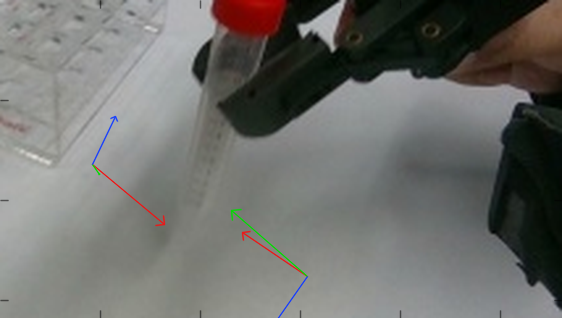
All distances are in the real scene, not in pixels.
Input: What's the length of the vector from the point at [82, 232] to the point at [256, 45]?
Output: 162 millimeters
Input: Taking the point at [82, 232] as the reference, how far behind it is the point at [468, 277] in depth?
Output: 43 millimeters
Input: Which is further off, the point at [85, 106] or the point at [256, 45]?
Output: the point at [85, 106]
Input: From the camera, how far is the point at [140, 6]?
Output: 365 millimeters
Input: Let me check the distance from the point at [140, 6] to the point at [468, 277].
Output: 252 millimeters
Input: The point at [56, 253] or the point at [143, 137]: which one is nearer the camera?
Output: the point at [56, 253]
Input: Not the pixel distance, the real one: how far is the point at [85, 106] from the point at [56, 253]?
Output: 101 millimeters
